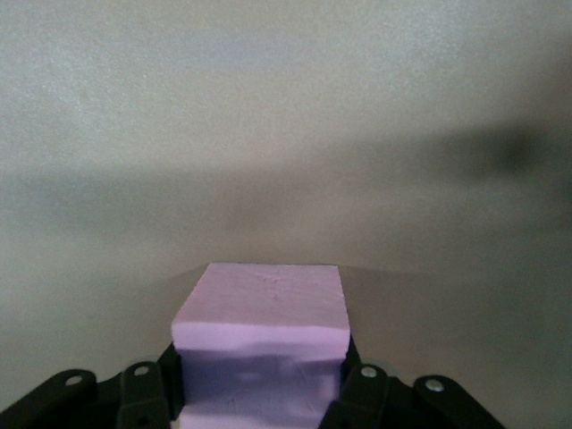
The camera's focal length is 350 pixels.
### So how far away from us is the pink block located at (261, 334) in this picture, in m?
Roughly 0.12 m

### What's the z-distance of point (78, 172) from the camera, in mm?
Roughly 162 mm

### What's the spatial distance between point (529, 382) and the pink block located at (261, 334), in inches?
Roughly 7 in

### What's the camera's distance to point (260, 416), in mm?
Roughly 127 mm

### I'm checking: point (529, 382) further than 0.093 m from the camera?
Yes

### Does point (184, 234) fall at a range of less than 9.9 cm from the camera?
No

